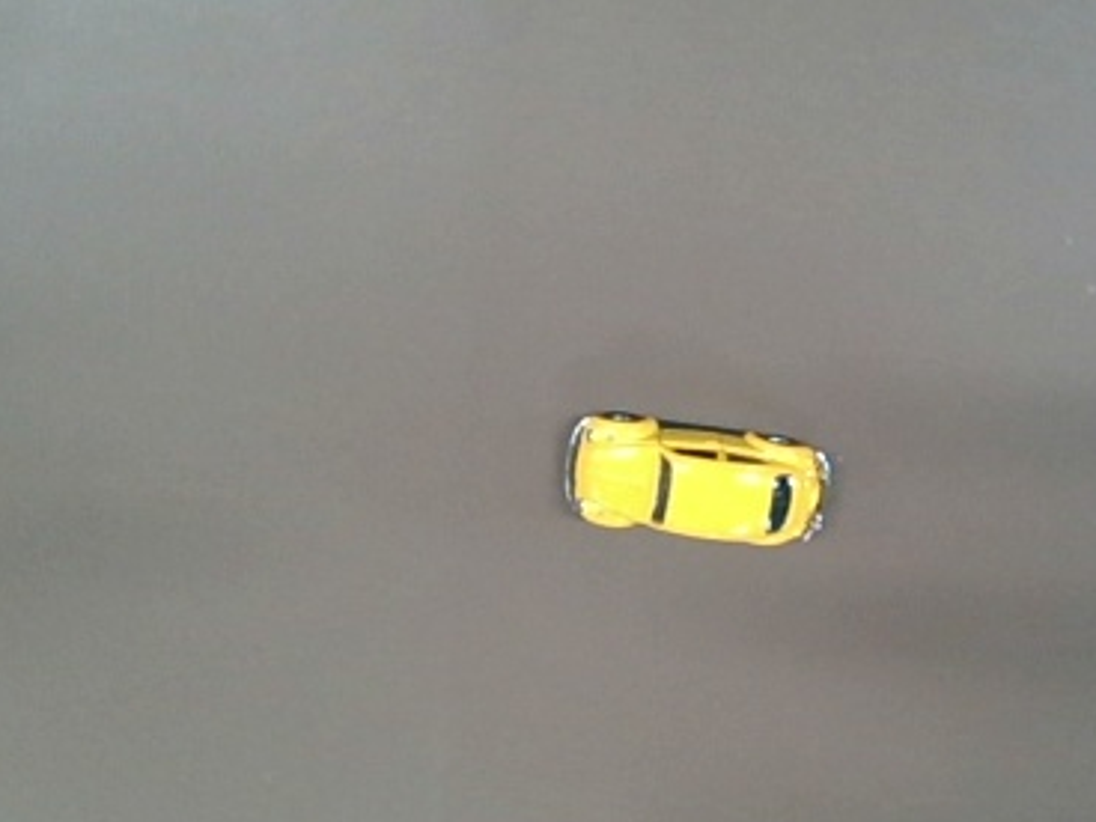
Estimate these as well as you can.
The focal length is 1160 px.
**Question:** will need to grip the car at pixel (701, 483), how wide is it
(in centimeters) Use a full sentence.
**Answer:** For the car at pixel (701, 483), the width is 4.8cm.

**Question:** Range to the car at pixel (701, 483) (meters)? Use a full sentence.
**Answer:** The depth of the car at pixel (701, 483) is 0.474m.

